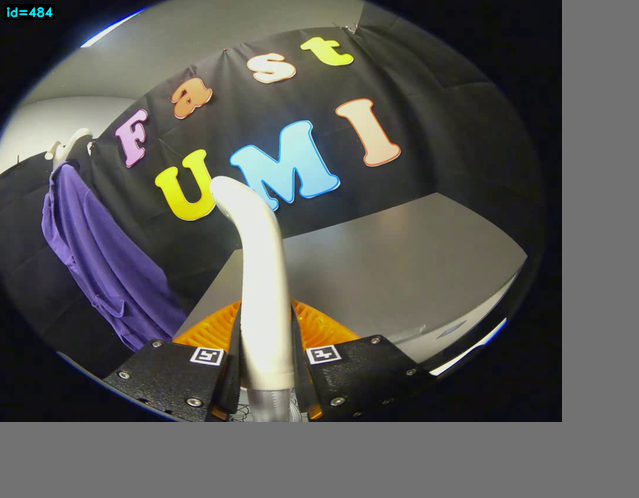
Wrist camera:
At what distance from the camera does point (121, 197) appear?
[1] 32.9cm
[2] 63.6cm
[2] 63.6cm
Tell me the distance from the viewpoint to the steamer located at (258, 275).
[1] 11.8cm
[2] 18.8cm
[1] 11.8cm
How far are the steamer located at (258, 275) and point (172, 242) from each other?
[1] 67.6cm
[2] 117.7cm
[1] 67.6cm
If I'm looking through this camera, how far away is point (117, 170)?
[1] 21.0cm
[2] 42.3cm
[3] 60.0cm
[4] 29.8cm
[3] 60.0cm
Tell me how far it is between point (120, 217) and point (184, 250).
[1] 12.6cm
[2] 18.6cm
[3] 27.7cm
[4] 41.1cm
[4] 41.1cm
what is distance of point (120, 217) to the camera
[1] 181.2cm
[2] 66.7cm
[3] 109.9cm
[2] 66.7cm
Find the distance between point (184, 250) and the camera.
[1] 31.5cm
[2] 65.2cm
[2] 65.2cm
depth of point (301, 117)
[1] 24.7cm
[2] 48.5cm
[2] 48.5cm
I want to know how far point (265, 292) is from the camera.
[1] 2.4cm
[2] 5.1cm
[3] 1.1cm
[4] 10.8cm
[4] 10.8cm
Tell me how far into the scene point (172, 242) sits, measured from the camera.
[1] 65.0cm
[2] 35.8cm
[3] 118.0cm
[1] 65.0cm
